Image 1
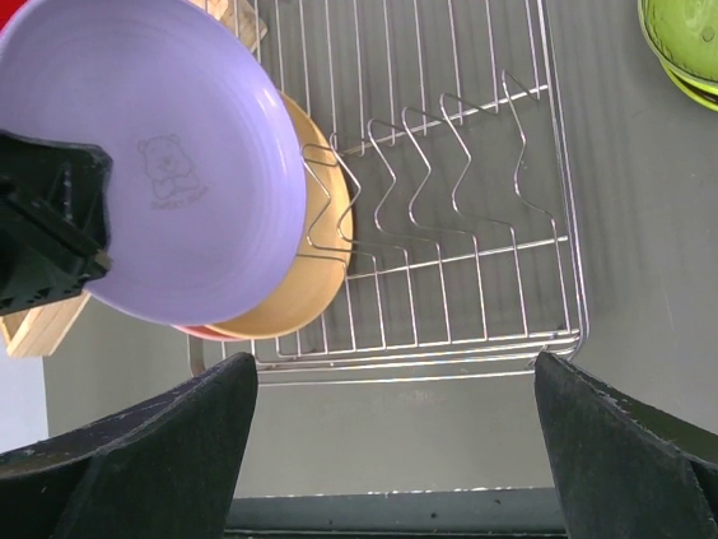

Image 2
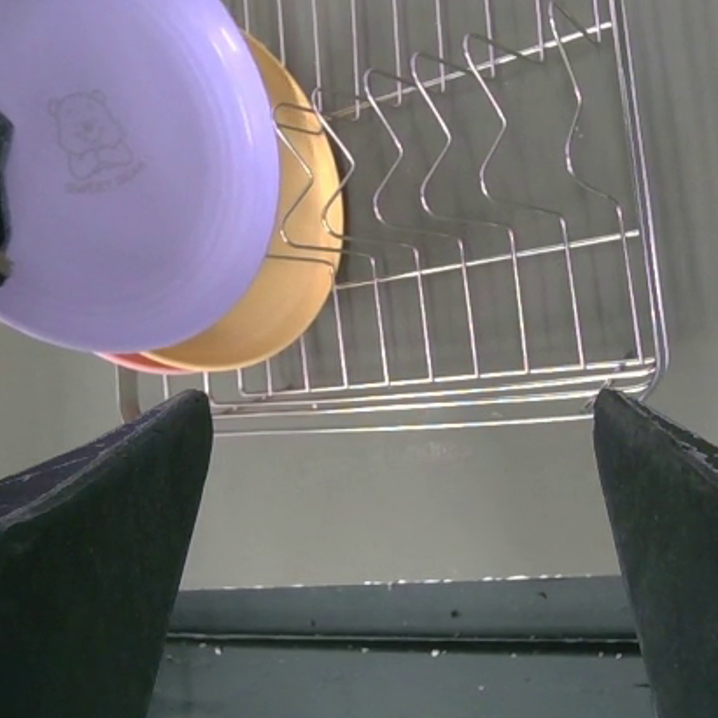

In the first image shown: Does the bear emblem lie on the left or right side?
Left.
